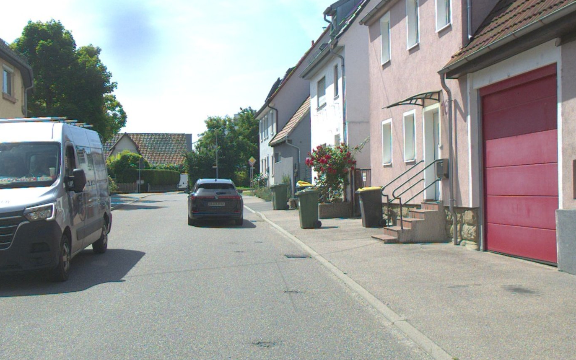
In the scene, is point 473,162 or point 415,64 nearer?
point 473,162

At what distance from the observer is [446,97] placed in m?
14.7

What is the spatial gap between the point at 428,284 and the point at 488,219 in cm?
416

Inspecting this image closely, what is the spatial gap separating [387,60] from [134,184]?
1877 inches

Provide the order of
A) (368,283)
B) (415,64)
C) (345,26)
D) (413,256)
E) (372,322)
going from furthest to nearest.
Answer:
(345,26) > (415,64) > (413,256) > (368,283) > (372,322)

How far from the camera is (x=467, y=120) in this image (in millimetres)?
13625

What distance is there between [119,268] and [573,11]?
7.95 metres

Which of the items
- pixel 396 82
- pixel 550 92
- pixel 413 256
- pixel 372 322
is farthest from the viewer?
pixel 396 82

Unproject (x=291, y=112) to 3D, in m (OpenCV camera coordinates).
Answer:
(0.23, -4.12, 43.54)

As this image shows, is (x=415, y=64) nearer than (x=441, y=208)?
No

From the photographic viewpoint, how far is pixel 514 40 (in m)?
11.1

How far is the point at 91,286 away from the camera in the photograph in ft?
31.6

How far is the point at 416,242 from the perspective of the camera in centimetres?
1474

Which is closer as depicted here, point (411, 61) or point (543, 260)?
point (543, 260)

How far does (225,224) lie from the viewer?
22451 millimetres

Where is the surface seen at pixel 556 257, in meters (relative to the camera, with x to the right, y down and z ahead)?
(4.24, 1.18, 10.95)

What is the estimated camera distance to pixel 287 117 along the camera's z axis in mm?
43496

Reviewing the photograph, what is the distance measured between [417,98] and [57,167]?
7.72 meters

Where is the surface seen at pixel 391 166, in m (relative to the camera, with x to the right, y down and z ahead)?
(2.81, -0.36, 18.54)

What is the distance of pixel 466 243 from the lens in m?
14.0

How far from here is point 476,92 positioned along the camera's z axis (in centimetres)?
1334

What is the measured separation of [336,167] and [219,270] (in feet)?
40.5

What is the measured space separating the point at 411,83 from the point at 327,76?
10.1 metres
